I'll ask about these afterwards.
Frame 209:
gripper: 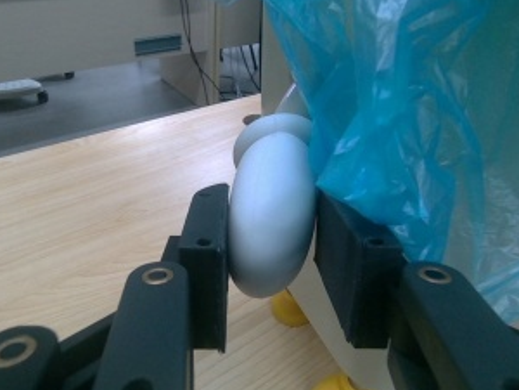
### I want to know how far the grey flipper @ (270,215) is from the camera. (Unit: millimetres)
The grey flipper @ (270,215) sits about 87 millimeters away.

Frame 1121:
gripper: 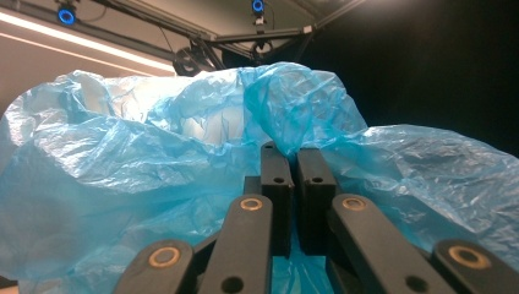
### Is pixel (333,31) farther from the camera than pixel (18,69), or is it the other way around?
Pixel (18,69), by depth.

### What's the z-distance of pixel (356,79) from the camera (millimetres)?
Pixel (356,79) sits about 1334 millimeters away.

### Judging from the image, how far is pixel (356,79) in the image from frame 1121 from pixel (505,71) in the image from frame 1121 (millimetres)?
The distance is about 563 millimeters.

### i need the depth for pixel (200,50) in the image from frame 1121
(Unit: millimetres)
I'd say 1628 millimeters.

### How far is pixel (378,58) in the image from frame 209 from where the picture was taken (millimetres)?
It's about 79 millimeters away.

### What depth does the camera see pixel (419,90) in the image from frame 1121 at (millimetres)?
Roughly 1116 millimeters from the viewpoint.

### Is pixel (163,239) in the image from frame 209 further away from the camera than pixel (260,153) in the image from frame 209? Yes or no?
Yes.

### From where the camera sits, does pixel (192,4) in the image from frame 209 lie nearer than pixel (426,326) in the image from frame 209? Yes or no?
No.

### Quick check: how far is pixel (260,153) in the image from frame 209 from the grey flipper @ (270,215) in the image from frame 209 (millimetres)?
Roughly 23 millimeters.

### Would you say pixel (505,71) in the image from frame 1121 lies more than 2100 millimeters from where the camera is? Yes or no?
No.

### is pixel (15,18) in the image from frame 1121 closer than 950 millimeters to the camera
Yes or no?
No.

